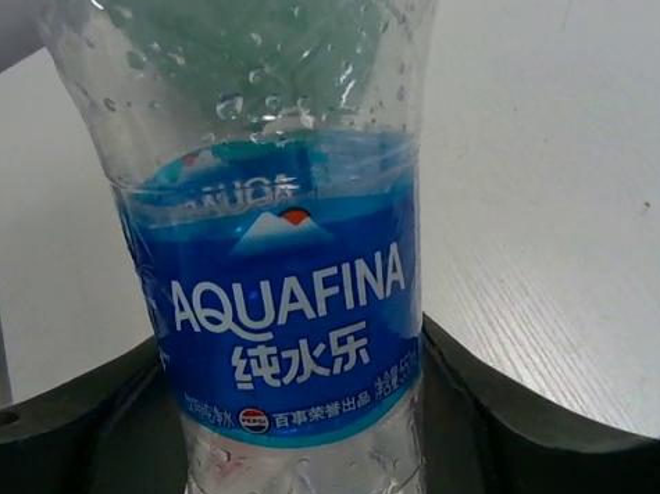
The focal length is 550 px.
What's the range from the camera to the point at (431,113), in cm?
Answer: Roughly 46.5 centimeters.
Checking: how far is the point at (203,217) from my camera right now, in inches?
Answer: Roughly 3.3 inches.
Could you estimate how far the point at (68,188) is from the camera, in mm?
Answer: Roughly 549 millimeters.
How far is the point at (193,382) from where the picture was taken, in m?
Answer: Roughly 0.098 meters.
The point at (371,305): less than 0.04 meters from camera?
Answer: No.
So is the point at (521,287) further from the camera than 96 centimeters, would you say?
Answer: No.
